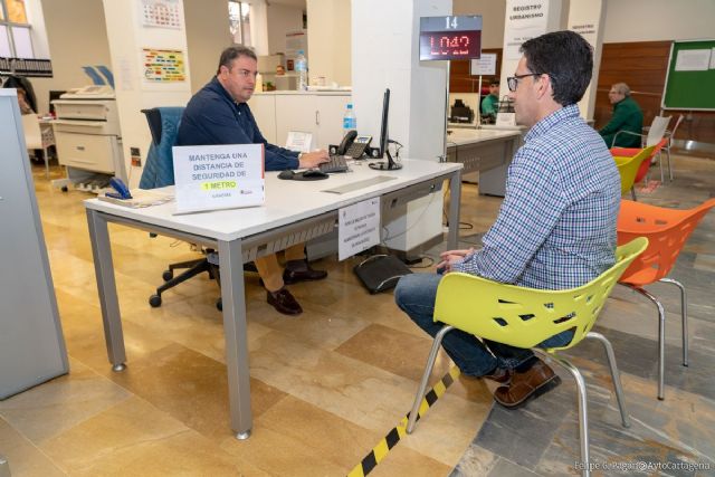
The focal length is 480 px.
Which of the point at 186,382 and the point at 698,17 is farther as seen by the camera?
the point at 698,17

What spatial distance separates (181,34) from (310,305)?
2.78m

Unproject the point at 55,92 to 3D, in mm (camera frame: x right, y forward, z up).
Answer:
(-4789, 7586, 2319)

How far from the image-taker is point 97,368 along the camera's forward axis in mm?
2000

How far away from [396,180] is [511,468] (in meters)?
1.24

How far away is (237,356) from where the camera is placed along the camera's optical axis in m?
1.50

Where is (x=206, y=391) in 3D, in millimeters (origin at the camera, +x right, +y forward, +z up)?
(-587, 1855, -593)

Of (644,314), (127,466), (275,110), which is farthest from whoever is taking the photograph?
(275,110)

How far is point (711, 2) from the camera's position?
26.8 ft

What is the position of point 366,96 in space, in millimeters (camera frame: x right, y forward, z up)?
(61, 3057, 906)

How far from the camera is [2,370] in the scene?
175 centimetres

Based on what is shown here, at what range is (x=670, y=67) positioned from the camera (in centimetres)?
873

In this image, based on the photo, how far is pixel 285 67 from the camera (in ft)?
22.7

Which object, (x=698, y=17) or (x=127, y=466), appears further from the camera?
(x=698, y=17)

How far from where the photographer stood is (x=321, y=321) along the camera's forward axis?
2436 millimetres

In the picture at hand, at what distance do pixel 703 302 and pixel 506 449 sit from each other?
187 cm

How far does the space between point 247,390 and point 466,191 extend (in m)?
4.44

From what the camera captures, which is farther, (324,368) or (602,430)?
(324,368)

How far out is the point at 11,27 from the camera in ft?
24.6

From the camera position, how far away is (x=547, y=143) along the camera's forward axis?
3.98 ft

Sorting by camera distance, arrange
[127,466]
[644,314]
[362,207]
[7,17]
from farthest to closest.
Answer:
[7,17]
[644,314]
[362,207]
[127,466]

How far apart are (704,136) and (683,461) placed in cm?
934

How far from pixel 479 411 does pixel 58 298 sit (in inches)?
90.3
